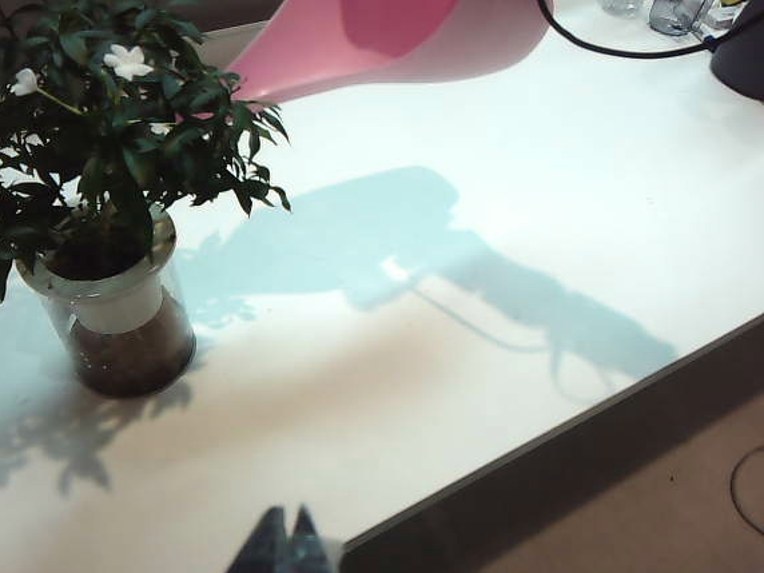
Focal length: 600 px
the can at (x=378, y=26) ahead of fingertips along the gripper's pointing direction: 42 centimeters.
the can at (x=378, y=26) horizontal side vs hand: Right.
